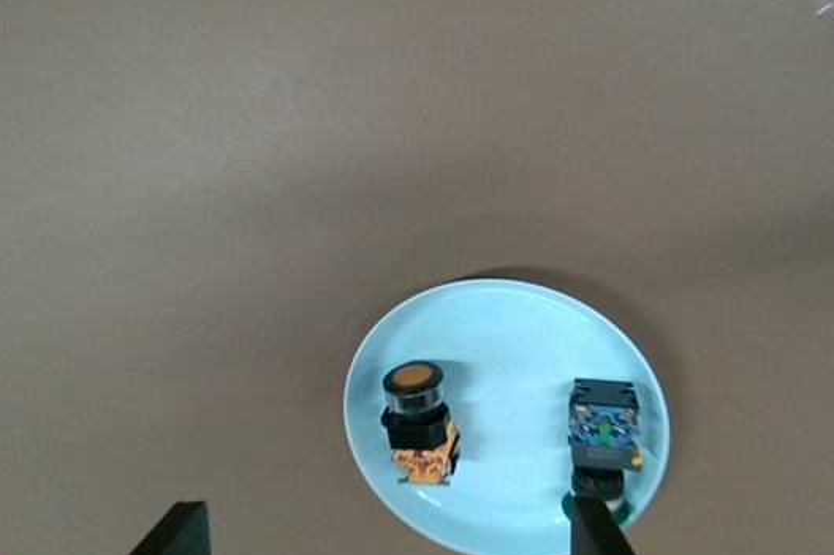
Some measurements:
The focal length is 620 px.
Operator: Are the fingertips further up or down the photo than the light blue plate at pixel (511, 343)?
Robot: Down.
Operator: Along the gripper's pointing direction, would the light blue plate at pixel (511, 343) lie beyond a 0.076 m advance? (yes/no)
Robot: Yes.
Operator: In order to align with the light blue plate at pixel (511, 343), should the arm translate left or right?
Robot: Right.
